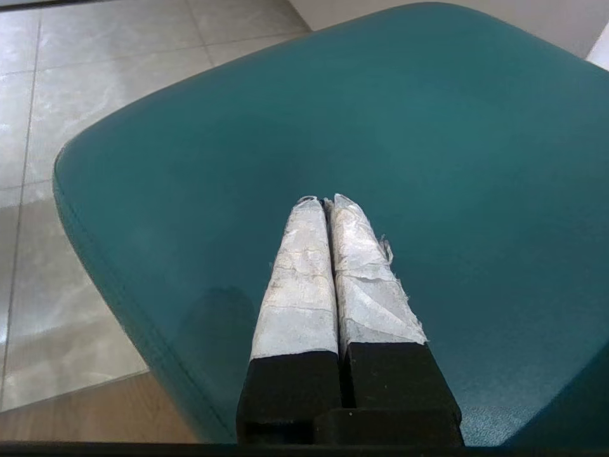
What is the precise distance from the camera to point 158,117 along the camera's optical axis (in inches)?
10.74

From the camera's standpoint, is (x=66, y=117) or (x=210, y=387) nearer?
(x=210, y=387)

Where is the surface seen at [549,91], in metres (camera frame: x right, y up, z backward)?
(0.174, 0.098, -0.302)

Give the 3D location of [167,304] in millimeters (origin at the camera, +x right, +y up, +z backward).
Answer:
(-65, -36, -193)

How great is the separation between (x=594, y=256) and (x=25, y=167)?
4.202 feet

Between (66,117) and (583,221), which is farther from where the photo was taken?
(66,117)

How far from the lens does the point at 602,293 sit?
0.662ft

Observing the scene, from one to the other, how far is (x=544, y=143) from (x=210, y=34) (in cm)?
160.0

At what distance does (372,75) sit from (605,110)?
161mm

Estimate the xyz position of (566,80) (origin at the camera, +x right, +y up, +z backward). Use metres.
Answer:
(0.193, 0.109, -0.311)

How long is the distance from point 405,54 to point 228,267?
0.232 metres

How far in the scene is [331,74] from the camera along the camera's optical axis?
306 millimetres

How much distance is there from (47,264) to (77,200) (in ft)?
2.651

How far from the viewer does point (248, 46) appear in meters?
1.552

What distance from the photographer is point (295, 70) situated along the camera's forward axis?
0.308 metres

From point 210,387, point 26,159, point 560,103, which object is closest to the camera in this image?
point 210,387

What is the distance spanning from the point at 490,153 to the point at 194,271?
0.190 metres

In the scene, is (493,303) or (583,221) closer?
(493,303)

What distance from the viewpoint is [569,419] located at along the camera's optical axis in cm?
16.4

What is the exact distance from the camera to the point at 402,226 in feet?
0.723

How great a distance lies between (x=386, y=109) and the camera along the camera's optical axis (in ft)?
0.923

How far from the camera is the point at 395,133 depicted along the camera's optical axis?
26.7 centimetres

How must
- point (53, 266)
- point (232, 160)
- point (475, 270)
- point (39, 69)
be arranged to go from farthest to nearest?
1. point (39, 69)
2. point (53, 266)
3. point (232, 160)
4. point (475, 270)
